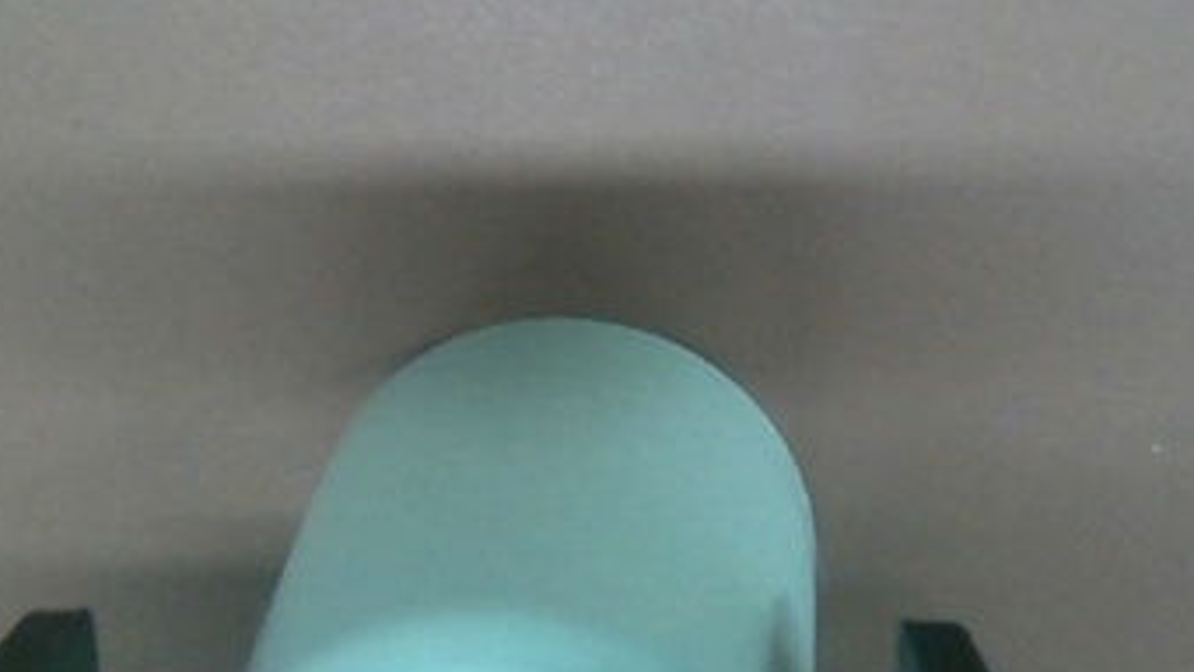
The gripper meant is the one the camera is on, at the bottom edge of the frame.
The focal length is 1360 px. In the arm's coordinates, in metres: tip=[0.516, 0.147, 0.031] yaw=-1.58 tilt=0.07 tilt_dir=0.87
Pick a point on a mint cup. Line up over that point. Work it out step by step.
Mint cup: at (523, 666)
Where the gripper would land: (511, 655)
Offset right in the image ≈ 0.007 m
Offset up in the image ≈ 0.020 m
Image right, in the arm's axes = (cos(yaw), sin(yaw)) = (cos(-1.58), sin(-1.58)) = (-0.009, -1.000)
Image up, in the arm's axes = (-sin(yaw), cos(yaw)) = (1.000, -0.009)
Move = offset right * image right + offset up * image up = 0.007 * (-0.009, -1.000) + 0.020 * (1.000, -0.009) = (0.020, -0.007) m
Goal = tip + move = (0.516, 0.147) + (0.020, -0.007) = (0.536, 0.140) m
Length of the move = sqrt(0.020^2 + (-0.007)^2) = 0.021 m
Lined up before moving (within 0.02 m)? 0.021 >= 0.02, so no
